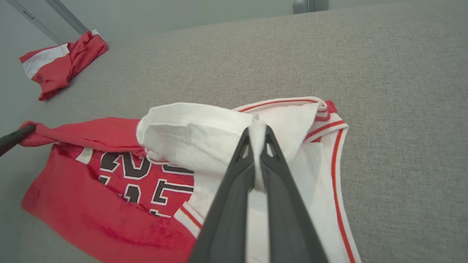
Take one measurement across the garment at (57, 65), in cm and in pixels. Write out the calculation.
Real size: about 19.6 cm
Endpoints: (31, 79), (104, 41)
Size in pixels = sqrt((104 - 31)^2 + (79 - 41)^2) = 82 px
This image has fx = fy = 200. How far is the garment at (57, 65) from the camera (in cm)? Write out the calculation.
Distance from the camera = focal length * real size / size in pixels = 200 * 19.6 / 82 = 47.8 cm
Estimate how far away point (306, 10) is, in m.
0.628
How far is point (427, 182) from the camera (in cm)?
16.0
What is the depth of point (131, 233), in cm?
20.1
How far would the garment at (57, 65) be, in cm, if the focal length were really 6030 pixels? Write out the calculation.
Distance from the camera = focal length * real size / size in pixels = 6030 * 19.6 / 82 = 1441.3 cm
